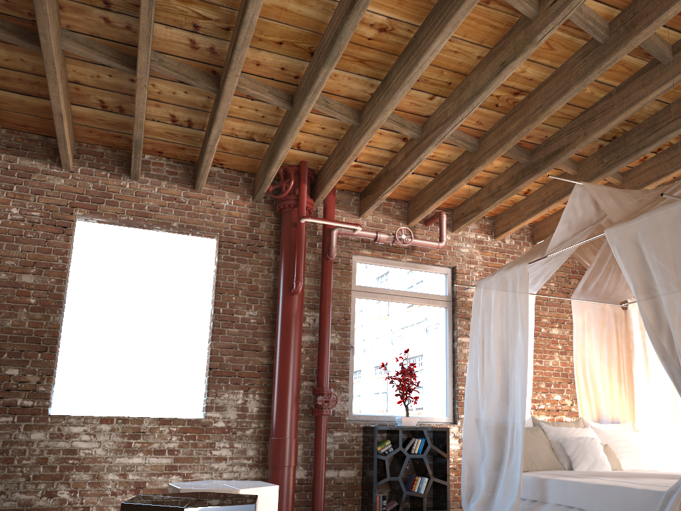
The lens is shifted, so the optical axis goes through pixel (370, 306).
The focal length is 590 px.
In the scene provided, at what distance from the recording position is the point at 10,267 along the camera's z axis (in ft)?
16.6

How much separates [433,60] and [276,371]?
302 centimetres

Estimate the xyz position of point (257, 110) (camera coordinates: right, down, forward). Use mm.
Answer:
(-955, -1659, 4964)

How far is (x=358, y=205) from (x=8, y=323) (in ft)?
11.5

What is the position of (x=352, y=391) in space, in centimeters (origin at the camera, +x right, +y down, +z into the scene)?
(-18, 89, 612)

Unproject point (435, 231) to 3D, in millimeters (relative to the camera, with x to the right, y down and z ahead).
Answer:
(765, -863, 6809)

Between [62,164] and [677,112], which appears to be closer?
[677,112]

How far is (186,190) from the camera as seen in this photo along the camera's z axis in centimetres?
577

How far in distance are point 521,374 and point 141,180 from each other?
3.93m

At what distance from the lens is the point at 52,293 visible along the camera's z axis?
513 cm

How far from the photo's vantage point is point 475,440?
4953 millimetres

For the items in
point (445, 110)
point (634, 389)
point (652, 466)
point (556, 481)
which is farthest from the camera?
point (634, 389)

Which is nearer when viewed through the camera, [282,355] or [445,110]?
[445,110]

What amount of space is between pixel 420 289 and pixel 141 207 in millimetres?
3066

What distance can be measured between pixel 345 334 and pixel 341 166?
175cm

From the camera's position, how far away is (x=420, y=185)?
20.7 ft

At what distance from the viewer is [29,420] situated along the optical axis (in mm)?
4889

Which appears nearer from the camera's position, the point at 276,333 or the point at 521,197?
the point at 276,333

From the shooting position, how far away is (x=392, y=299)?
651 cm

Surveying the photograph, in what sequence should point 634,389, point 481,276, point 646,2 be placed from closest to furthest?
point 646,2 → point 634,389 → point 481,276

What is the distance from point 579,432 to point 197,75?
434cm

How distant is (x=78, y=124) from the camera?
5168 mm

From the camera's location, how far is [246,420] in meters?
5.58
